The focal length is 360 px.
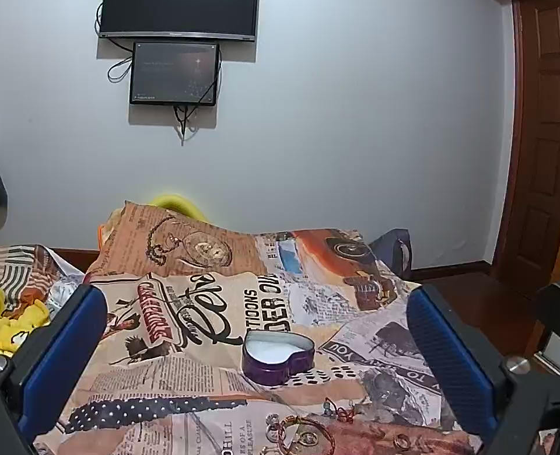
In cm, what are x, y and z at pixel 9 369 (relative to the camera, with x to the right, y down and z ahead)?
(-6.3, 3.7, 6.3)

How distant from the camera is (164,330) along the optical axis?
19.31 inches

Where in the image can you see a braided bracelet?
(306,441)

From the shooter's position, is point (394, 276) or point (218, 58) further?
point (218, 58)

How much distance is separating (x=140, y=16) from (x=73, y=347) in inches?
65.14

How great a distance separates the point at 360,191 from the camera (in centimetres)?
189.0

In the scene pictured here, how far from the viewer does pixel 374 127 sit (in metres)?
1.797

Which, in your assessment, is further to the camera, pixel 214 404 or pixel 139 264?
pixel 139 264

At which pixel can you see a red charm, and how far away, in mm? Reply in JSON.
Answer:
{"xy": [344, 412], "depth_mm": 376}

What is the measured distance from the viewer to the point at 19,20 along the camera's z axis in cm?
119.6

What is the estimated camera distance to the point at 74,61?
135.1 cm

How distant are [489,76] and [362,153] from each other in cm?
108.7

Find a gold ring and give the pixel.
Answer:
(402,442)

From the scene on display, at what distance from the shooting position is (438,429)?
0.337m

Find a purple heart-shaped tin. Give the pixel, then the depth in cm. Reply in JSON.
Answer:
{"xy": [278, 356], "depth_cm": 46.0}

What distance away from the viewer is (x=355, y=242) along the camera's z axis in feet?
3.579

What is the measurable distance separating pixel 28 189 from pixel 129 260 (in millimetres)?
1155

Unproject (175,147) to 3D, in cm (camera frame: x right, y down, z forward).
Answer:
(-48.6, -36.8, 159.8)

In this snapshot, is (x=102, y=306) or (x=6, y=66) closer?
(x=102, y=306)

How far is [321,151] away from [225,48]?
69.9 centimetres

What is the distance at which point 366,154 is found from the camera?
6.008ft
